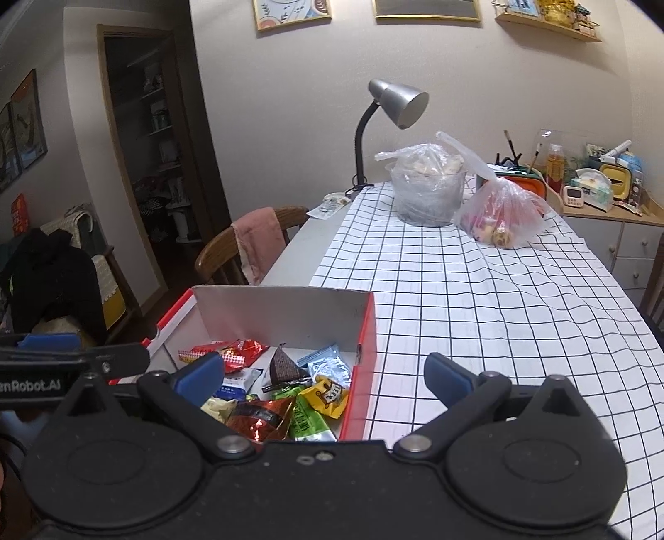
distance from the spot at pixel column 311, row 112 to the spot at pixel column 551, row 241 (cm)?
Approx. 91 cm.

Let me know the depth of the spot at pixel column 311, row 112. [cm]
Approx. 103 cm.

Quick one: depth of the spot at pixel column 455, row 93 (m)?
Approx. 0.87 m.

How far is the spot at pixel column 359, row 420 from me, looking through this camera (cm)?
Approx. 29 cm.

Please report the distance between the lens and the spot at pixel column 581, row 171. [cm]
Approx. 74 cm.

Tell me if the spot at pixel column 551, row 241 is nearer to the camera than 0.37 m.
No.

